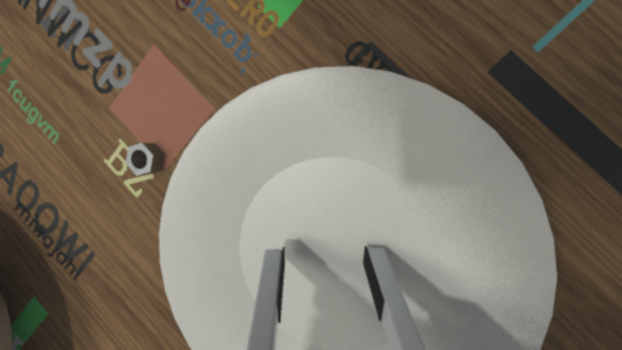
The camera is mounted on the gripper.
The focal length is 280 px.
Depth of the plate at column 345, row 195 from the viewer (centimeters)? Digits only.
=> 13.3
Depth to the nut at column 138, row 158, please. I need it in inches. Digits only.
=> 6.2
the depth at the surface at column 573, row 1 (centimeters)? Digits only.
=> 10.9
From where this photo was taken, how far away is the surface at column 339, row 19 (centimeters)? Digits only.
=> 12.9
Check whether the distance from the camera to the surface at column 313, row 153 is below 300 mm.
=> Yes.
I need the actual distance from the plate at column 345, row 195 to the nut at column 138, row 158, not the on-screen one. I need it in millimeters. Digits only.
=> 118
